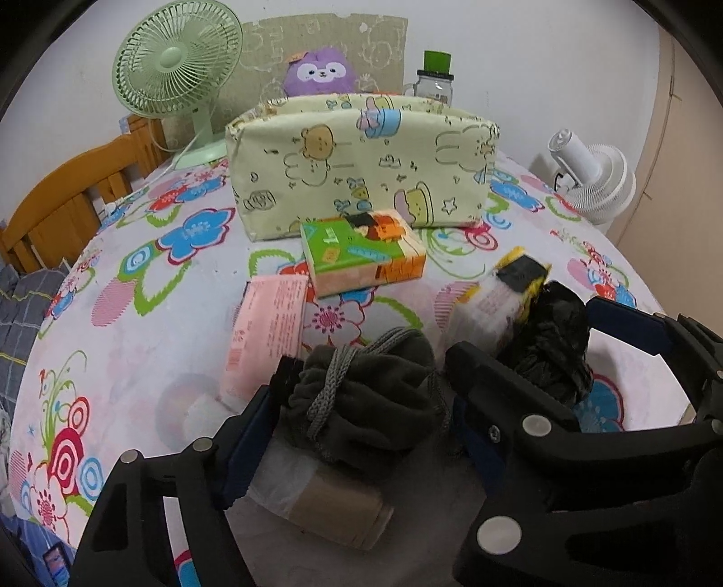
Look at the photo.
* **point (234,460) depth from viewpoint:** 7 cm
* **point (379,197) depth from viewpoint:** 19 cm
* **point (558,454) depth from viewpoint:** 4 cm
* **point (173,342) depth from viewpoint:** 15 cm
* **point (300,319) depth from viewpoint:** 15 cm
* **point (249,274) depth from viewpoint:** 19 cm
